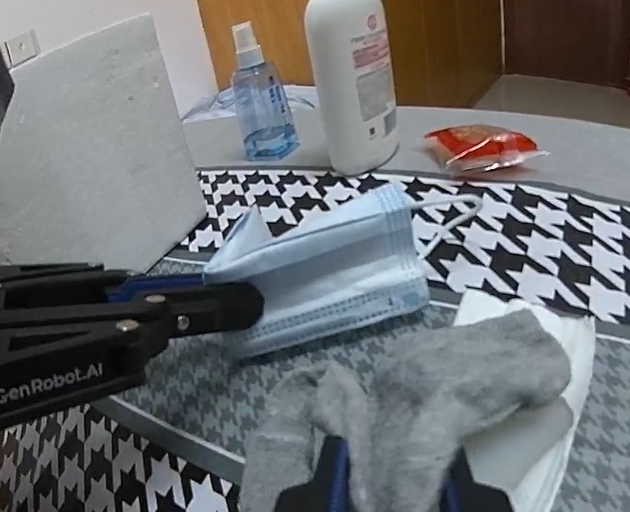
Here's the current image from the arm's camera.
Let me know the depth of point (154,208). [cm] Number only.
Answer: 29.1
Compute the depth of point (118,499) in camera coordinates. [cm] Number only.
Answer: 15.5
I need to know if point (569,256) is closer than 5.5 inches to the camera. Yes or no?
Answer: no
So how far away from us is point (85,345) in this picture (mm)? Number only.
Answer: 110
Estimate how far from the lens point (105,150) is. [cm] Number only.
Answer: 25.0
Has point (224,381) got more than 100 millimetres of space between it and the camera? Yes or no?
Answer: yes
